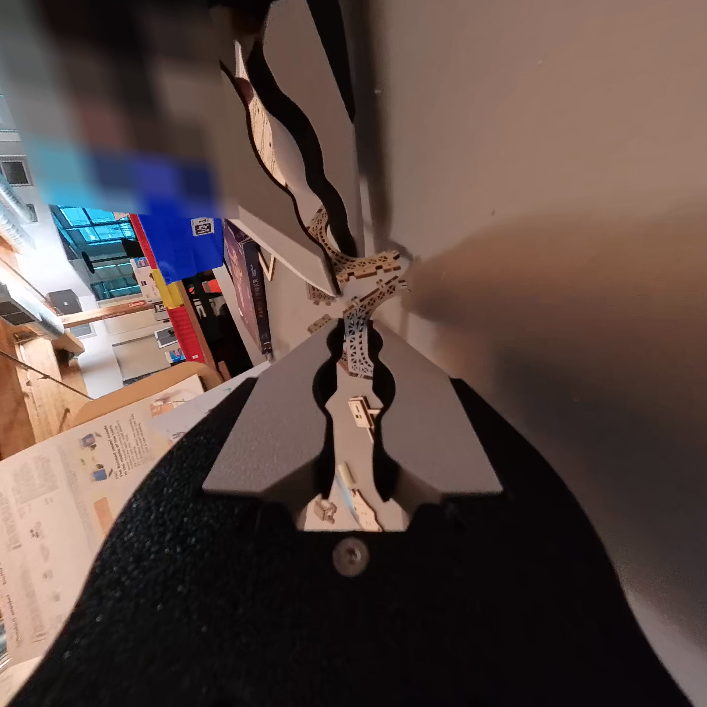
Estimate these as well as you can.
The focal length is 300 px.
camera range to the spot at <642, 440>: 0.086 meters
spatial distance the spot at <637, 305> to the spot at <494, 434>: 0.050 meters
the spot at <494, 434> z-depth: 0.077 meters
